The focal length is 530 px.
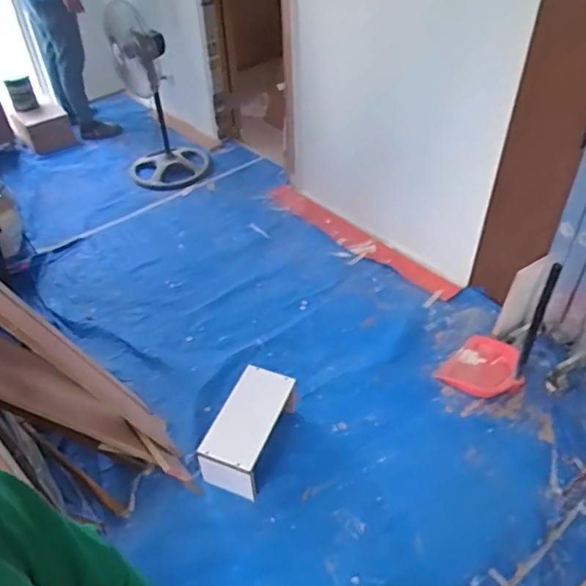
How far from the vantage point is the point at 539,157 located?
1.974 meters

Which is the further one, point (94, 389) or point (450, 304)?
point (450, 304)

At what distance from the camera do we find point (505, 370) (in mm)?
2027

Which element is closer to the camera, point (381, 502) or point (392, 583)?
point (392, 583)

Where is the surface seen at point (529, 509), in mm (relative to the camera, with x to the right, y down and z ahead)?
(716, 657, 1639)

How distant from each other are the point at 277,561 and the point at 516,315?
1250 millimetres

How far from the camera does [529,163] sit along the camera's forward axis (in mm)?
2017

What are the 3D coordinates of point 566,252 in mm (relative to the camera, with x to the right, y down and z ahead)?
(929, -137, 1832)

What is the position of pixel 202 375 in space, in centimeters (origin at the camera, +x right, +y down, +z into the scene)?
(-34.7, 31.2, 202.2)

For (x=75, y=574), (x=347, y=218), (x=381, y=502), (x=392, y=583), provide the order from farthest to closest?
(x=347, y=218) → (x=381, y=502) → (x=392, y=583) → (x=75, y=574)

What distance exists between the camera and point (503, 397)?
1941 mm

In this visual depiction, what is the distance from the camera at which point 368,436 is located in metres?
1.836

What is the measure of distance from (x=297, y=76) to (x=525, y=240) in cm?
127.3

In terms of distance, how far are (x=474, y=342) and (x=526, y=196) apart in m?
0.600

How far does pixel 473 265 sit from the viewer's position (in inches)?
91.53

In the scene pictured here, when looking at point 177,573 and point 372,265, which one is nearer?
point 177,573

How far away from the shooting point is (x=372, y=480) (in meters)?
1.733

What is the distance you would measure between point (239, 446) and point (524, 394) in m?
1.061

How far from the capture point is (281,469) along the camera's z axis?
1797 millimetres

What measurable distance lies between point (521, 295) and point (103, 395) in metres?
1.523

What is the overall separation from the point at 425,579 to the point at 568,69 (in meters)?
1.598

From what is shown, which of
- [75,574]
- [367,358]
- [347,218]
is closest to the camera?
[75,574]

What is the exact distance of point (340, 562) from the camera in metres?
1.544
